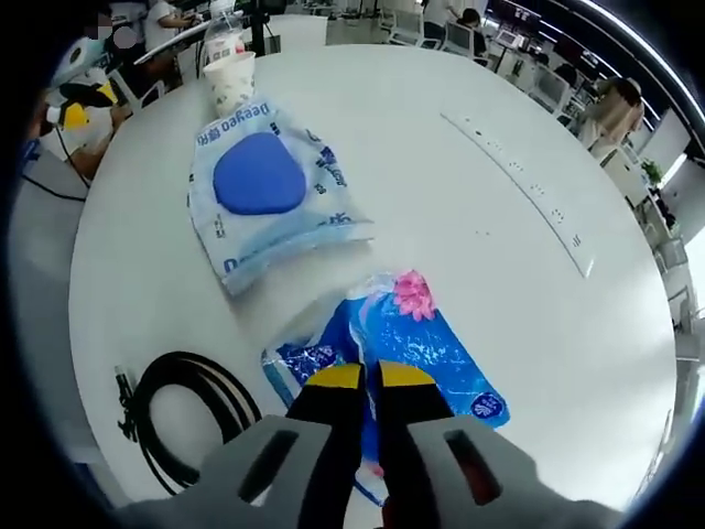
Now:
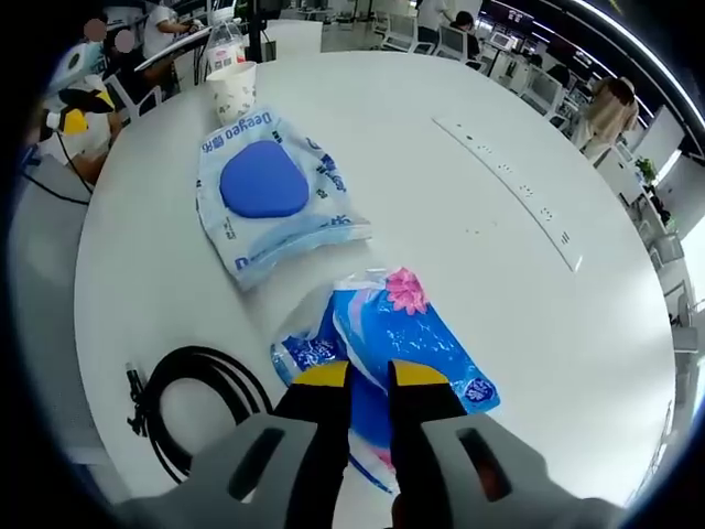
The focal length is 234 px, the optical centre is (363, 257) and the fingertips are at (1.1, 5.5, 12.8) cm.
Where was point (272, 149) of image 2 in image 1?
[270, 141]
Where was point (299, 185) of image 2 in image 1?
[296, 180]
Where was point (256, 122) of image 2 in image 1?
[253, 114]
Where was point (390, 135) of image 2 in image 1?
[395, 128]
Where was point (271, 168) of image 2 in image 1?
[268, 161]
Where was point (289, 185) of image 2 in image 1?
[285, 180]
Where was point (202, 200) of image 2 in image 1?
[193, 195]
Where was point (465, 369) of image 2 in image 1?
[473, 382]
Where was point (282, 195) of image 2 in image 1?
[278, 190]
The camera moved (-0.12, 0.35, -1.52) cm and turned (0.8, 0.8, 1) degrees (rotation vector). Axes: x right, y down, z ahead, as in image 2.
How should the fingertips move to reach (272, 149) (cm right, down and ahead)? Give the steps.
In image 1: (270, 141)
Lens distortion: too large to triangulate
Depth by eye ≈ 20.2 cm
Right of the camera ≈ -9.0 cm
Down from the camera ≈ -10.8 cm
From the fingertips = (right, down, depth) - fingertips = (-9.0, -10.8, 20.2) - (1.1, 5.5, 12.8) = (-10.1, -16.3, 7.4) cm
Would the fingertips close on that exact spot? no
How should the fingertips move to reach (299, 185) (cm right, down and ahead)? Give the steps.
In image 1: (296, 180)
Lens distortion: small
Corrected for the turn = (296, 180) rotated by (-0.8, -0.8, -1) degrees = (291, 185)
Parallax in x = 291 - 299 = -8 px, too small to triangulate
Depth by eye ≈ 18.2 cm
Right of the camera ≈ -5.3 cm
Down from the camera ≈ -5.9 cm
From the fingertips = (right, down, depth) - fingertips = (-5.3, -5.9, 18.2) - (1.1, 5.5, 12.8) = (-6.4, -11.4, 5.4) cm
Would the fingertips close on that exact spot? no
